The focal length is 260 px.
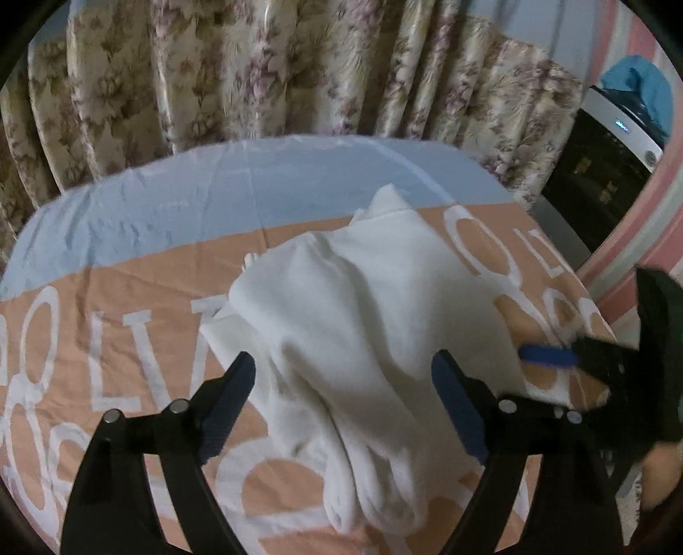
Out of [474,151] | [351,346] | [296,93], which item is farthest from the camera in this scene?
[474,151]

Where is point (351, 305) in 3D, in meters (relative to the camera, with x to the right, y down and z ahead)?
(0.007, 0.018, 0.184)

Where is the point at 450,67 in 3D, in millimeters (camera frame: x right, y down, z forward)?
(307, -600, 511)

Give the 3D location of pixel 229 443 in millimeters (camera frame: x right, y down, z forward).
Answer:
(-83, 121, 154)

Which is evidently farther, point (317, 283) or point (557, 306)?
point (557, 306)

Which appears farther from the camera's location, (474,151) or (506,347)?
(474,151)

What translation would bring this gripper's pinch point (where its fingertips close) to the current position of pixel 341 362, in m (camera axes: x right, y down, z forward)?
(0.000, 0.015, 0.023)

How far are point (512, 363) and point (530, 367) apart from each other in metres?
0.088

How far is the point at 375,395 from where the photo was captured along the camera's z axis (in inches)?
5.66

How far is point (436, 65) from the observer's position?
1.570 feet

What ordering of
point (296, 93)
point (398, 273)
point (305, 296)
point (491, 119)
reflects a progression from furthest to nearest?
point (491, 119)
point (296, 93)
point (398, 273)
point (305, 296)

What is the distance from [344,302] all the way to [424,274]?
0.074 m

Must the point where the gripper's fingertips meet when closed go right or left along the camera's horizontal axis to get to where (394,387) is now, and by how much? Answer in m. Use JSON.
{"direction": "right", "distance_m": 0.035}

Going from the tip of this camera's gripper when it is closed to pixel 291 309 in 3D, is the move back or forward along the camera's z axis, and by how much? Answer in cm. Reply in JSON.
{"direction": "forward", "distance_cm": 4.4}

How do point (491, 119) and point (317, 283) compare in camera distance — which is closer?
point (317, 283)

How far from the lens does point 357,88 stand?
0.506m

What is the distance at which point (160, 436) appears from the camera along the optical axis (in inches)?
2.05

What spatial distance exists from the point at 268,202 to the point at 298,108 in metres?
0.449

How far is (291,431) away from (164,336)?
0.143 m

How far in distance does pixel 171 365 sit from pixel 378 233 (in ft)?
0.742

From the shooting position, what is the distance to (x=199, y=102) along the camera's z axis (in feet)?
1.516

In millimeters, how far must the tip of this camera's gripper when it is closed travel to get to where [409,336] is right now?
69

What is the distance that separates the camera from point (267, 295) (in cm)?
18.0

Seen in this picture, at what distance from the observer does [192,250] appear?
9.99 inches

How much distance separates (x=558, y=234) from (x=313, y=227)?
1.016m

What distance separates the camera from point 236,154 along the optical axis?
0.381m

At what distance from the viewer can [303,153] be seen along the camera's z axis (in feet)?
1.326
